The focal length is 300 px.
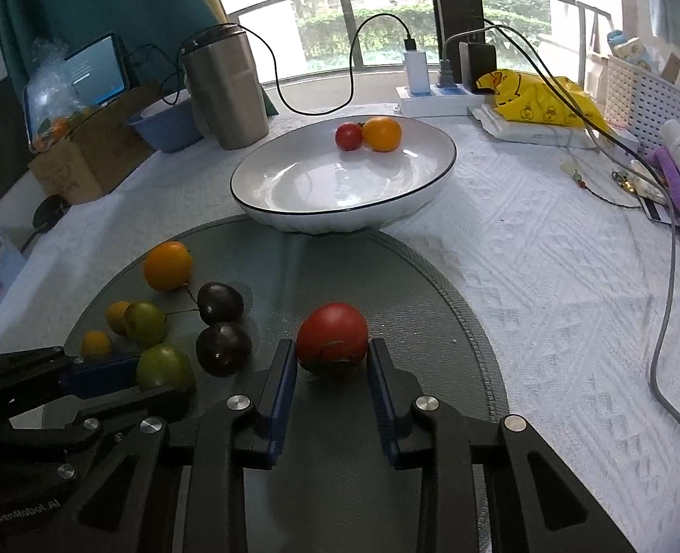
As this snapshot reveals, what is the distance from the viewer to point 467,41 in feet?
0.808

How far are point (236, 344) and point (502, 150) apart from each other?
27.5 cm

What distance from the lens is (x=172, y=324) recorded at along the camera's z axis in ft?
0.539

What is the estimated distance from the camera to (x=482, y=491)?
0.080 metres

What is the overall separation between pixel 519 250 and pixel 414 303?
0.078 m

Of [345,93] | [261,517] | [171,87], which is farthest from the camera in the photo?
[345,93]

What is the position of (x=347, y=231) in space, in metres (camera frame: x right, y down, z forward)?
(0.005, -0.027, 0.176)

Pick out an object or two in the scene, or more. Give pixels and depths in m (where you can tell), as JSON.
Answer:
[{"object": "red tomato", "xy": [348, 136], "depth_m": 0.252}, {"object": "white basket", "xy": [642, 95]}, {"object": "yellow bag", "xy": [541, 97], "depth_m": 0.200}, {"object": "white plate", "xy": [286, 195], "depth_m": 0.230}, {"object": "orange fruit", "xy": [382, 134], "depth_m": 0.234}]

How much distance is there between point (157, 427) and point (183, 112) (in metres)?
0.432

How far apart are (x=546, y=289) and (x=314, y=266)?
137 mm

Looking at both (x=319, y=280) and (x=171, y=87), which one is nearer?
(x=319, y=280)

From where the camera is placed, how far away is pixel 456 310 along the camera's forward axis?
138 mm

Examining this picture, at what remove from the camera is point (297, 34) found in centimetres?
137.9

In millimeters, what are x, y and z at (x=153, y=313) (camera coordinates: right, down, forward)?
(-109, 22, 148)

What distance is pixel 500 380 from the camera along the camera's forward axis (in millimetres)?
110

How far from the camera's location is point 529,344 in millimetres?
118

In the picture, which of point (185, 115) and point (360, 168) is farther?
point (185, 115)

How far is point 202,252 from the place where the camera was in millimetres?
207
